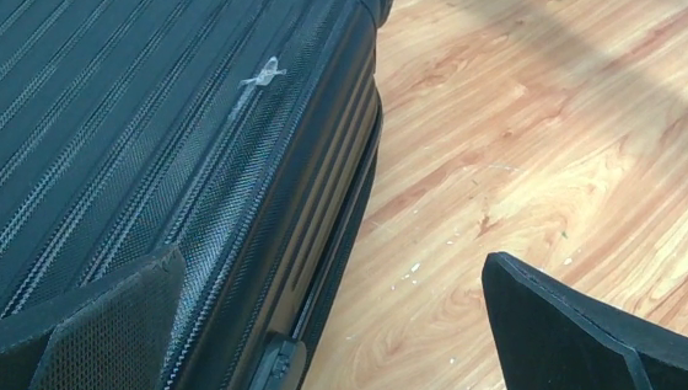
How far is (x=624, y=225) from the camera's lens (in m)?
0.457

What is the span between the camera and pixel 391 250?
437 millimetres

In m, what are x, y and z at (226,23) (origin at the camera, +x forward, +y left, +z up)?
(0.250, 0.056, 0.081)

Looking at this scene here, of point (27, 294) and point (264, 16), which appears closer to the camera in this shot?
point (27, 294)

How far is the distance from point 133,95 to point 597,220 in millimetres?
394

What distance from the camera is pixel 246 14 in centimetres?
25.5

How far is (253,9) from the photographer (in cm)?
25.6

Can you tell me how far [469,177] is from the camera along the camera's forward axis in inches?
19.03

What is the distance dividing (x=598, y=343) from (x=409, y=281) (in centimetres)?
33.8

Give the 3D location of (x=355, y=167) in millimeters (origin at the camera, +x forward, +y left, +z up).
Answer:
(314, -7, 16)

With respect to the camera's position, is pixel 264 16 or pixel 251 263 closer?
pixel 251 263

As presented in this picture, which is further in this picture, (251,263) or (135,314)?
(251,263)

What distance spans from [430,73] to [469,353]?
0.302 meters

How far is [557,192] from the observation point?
1.565 ft

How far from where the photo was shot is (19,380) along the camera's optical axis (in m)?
0.074

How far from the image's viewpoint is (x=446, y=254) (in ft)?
1.431

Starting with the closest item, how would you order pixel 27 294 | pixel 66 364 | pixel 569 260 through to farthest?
pixel 66 364, pixel 27 294, pixel 569 260

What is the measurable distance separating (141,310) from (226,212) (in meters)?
0.077

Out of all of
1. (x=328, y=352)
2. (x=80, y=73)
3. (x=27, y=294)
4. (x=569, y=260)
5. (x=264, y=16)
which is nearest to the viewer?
(x=27, y=294)

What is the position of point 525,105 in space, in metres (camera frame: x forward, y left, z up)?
(0.540, -0.183, 0.091)

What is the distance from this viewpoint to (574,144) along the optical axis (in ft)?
1.677

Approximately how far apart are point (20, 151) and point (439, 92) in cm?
41.9

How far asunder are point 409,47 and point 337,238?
0.353 m
